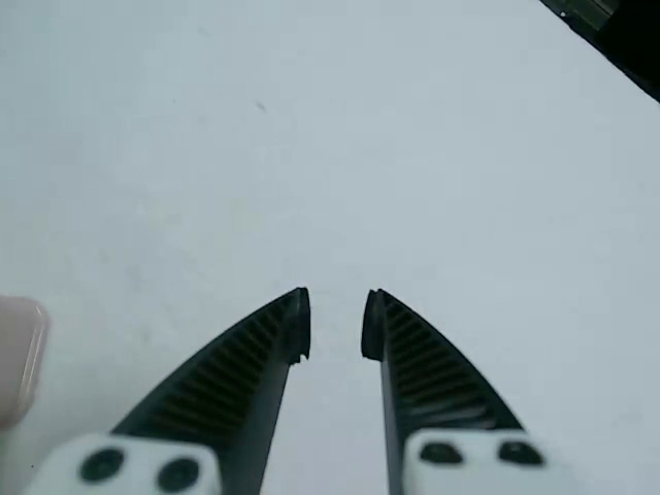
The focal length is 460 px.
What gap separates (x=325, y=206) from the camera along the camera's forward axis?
32.1 centimetres

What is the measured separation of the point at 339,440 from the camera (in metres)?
0.267

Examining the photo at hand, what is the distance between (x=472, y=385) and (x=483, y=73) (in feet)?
1.106

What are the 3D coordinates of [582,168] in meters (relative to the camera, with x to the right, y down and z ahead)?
(0.181, -0.059, 0.349)

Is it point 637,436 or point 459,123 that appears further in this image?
point 459,123

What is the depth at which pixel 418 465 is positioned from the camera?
0.244 ft

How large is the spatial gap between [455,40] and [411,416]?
37.0 cm

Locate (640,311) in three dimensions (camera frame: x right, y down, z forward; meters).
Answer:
(0.201, 0.043, 0.311)

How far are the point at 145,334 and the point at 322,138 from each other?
0.585 ft

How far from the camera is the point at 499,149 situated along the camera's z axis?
35.0 centimetres

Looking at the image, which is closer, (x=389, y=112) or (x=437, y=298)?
(x=437, y=298)

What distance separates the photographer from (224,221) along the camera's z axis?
1.018 ft

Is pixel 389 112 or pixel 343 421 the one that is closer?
pixel 343 421

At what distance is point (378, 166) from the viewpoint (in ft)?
1.102

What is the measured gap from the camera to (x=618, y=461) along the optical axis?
27.4 centimetres

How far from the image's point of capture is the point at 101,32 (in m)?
0.358

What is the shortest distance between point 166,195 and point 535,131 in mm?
276

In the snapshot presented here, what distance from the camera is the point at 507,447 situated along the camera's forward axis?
0.259 feet

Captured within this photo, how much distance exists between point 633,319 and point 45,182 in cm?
39.9

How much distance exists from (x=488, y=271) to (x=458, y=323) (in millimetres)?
43

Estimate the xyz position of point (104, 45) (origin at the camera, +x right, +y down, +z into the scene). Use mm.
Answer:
(-178, -153, 354)
